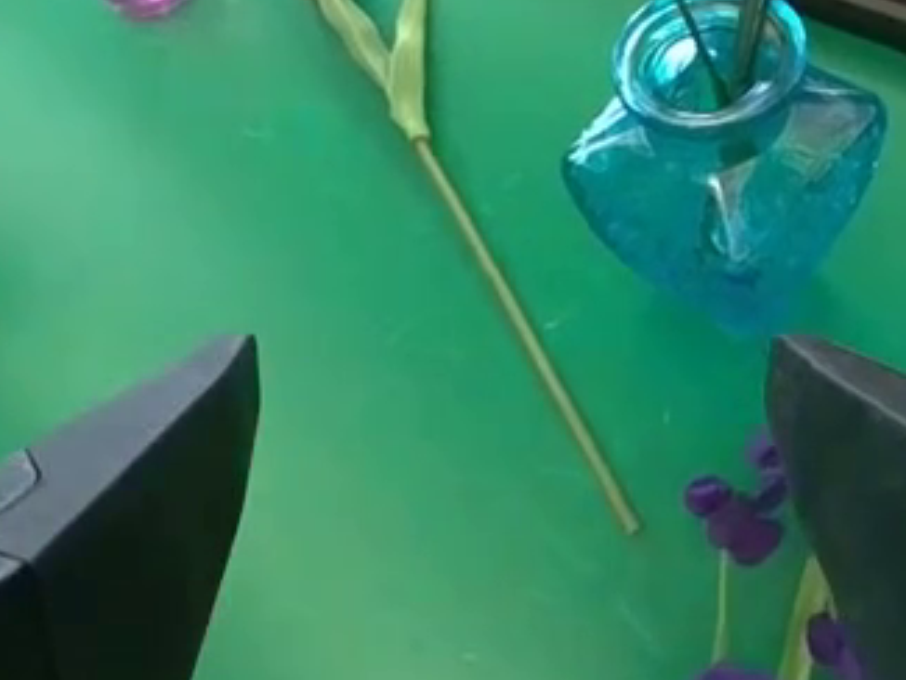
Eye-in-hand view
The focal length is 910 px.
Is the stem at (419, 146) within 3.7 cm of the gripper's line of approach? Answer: No.
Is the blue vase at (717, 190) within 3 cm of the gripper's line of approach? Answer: No.
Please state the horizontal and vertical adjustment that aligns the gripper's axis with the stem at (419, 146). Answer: 2.4 cm to the left, then 4.7 cm down.
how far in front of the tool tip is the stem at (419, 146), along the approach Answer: 27.5 cm.
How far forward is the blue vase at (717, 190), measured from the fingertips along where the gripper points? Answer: 12.4 cm.
